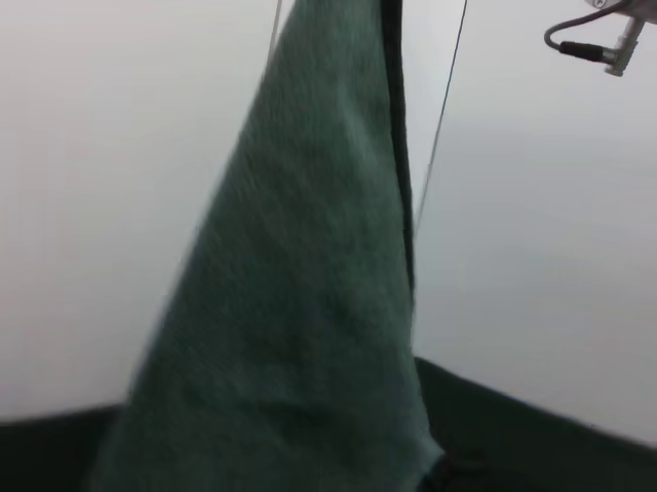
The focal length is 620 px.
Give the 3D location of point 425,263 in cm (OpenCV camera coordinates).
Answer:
(14.3, 2.1, 86.1)

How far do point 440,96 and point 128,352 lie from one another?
553 millimetres

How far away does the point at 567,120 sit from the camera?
80.9 cm

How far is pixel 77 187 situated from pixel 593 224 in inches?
24.41

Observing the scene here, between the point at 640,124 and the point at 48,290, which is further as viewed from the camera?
the point at 640,124

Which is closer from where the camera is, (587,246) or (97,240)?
(97,240)

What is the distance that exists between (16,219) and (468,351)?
23.50 inches

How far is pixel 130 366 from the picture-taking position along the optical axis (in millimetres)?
510

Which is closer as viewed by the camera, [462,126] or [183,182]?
[183,182]

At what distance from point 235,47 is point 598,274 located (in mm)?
530

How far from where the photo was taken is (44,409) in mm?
459

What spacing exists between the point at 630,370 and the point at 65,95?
69.9 centimetres

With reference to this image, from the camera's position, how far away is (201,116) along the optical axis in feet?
1.699

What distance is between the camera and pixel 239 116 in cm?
55.1

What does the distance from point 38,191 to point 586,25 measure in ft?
2.293

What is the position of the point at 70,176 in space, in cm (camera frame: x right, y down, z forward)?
(-17.6, -5.0, 44.1)

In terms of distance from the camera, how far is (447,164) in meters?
0.861

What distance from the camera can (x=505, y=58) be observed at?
0.841 m

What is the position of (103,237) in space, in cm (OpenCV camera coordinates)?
(-16.2, -0.9, 46.8)

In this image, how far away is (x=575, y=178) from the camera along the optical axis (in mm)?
802

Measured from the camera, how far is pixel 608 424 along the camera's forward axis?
0.780m
